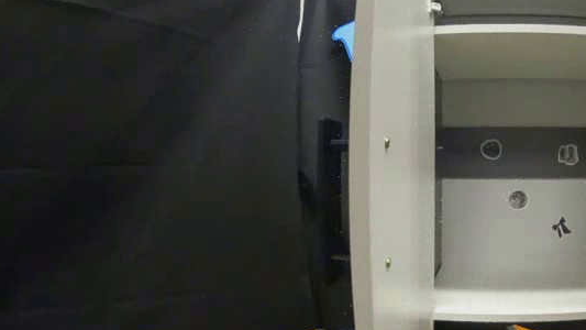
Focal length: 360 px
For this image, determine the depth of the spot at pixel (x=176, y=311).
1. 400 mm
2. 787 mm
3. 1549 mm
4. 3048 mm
2
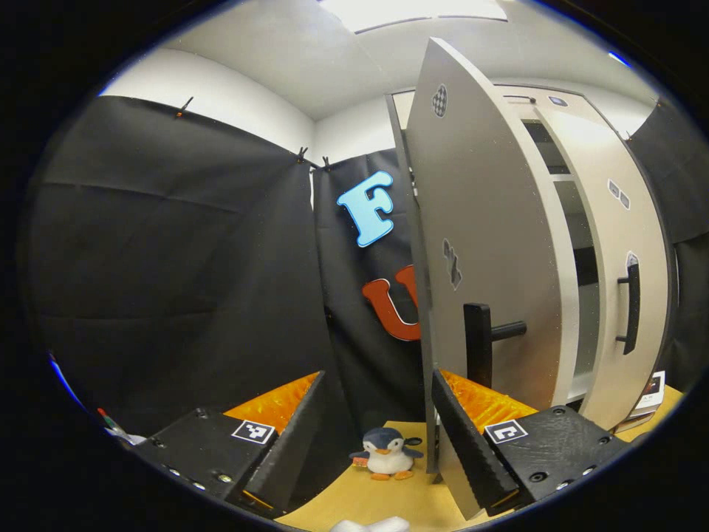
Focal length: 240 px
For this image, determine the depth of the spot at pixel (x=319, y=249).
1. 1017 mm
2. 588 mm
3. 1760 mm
1
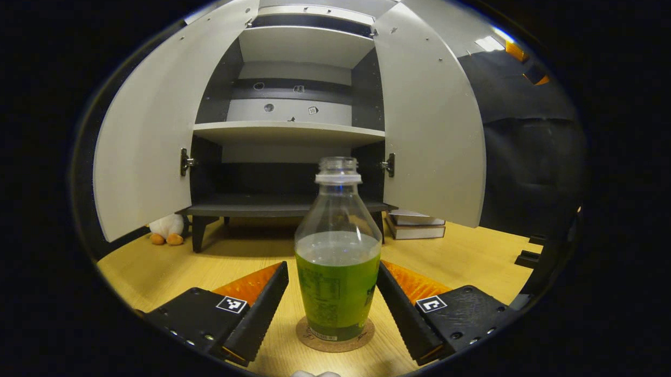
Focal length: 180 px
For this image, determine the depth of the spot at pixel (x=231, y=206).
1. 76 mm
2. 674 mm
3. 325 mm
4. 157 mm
3
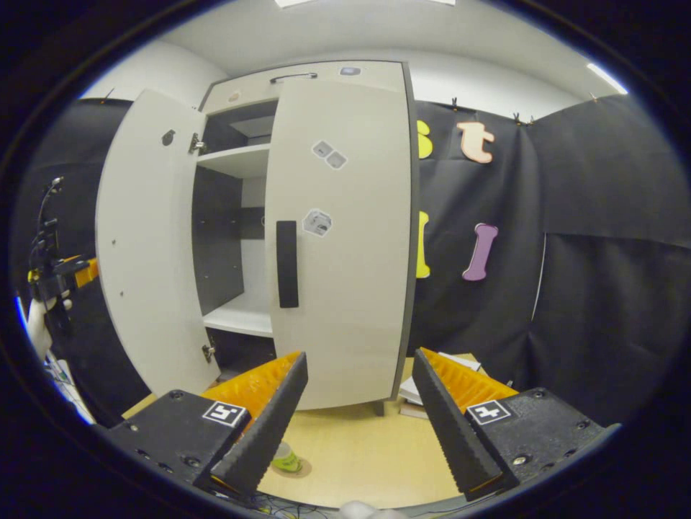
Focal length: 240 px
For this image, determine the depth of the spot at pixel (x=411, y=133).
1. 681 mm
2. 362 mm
2
